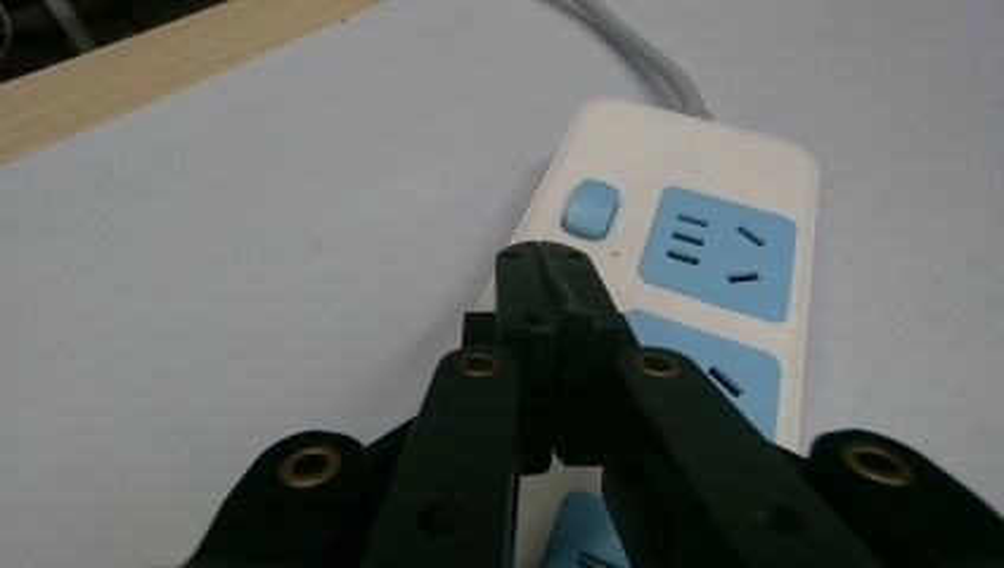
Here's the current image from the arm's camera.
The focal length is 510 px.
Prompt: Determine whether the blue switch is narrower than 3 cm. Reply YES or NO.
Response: YES

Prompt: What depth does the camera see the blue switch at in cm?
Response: It's about 13.3 cm away.

